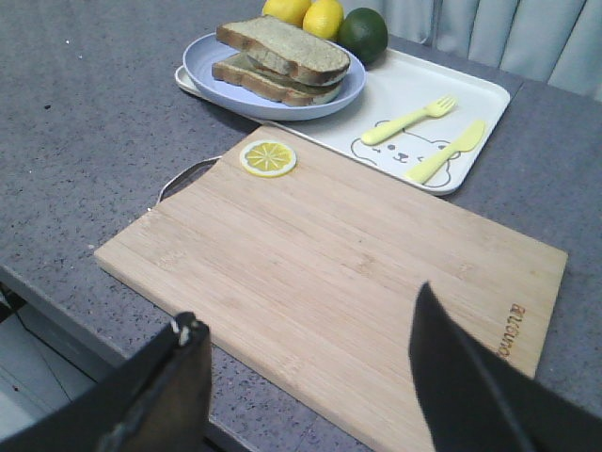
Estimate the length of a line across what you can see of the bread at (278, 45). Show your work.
Physical span ≈ 15.0 cm
Edge pixels: (228, 22), (343, 75)
Span in pixels = √((343 − 228)² + (75 − 22)²) = 127 px
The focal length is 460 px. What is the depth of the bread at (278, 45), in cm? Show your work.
Distance from the camera = focal length × physical span ÷ span in pixels = 460 × 15.0 ÷ 127 = 54.3 cm
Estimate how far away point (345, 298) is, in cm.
36.0
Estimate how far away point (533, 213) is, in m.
0.474
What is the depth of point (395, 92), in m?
0.620
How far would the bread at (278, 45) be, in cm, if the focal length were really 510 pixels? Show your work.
Distance from the camera = focal length × physical span ÷ span in pixels = 510 × 15.0 ÷ 127 = 60.2 cm
